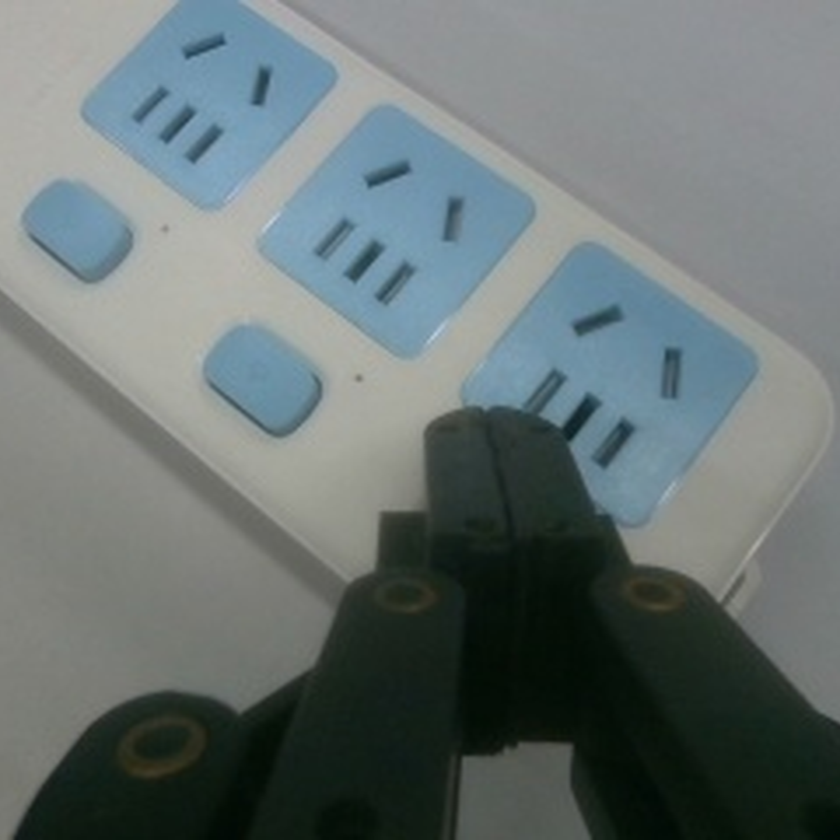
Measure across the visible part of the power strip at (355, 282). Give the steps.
Physical span ~ 6.9 cm
Edge pixels: (222, 473), (465, 126)
Apparent span = sqrt((465 - 222)**2 + (473 - 126)**2) = 424 px
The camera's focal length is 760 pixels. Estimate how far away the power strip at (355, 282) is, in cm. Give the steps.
Depth = focal length * physical span / apparent span = 760 * 6.9 / 424 = 12.4 cm
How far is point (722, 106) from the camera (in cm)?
15.6
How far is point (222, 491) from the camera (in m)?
0.144
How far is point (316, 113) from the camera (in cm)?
12.8
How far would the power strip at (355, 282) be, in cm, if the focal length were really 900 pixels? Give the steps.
Depth = focal length * physical span / apparent span = 900 * 6.9 / 424 = 14.6 cm
